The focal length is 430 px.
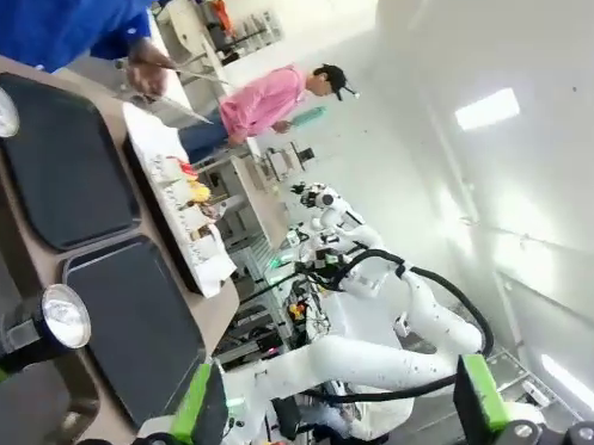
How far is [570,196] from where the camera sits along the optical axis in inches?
106.94

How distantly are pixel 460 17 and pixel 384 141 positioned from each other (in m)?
1.71

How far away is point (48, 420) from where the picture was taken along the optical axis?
1.138 ft

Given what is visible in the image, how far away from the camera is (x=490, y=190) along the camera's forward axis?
3.82 metres

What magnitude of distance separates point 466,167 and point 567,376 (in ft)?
7.59

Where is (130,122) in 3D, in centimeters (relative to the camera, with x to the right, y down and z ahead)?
(-33.5, -20.1, 81.4)

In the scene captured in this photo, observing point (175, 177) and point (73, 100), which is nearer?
point (73, 100)

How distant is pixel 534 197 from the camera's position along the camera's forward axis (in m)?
3.17

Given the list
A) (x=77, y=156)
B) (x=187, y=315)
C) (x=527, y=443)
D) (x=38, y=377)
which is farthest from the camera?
(x=187, y=315)

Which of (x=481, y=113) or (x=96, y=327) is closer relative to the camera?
(x=96, y=327)

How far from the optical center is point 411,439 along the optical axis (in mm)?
3236

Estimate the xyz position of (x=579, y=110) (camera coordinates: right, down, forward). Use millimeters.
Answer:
(1802, -734, 2311)

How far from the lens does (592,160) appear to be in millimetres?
2355

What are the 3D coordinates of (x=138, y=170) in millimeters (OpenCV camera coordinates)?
(-324, -107, 840)

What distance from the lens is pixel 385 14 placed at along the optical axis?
13.910ft

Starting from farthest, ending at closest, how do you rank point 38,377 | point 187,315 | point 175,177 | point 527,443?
1. point 175,177
2. point 187,315
3. point 38,377
4. point 527,443

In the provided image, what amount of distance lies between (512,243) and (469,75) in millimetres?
1628

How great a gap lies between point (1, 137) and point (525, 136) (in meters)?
3.44

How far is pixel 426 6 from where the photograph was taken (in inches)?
140.25

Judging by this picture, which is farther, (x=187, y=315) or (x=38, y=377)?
(x=187, y=315)

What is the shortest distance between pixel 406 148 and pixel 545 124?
77.48 inches

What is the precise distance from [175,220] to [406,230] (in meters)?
4.22

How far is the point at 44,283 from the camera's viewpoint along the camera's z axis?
0.45 meters
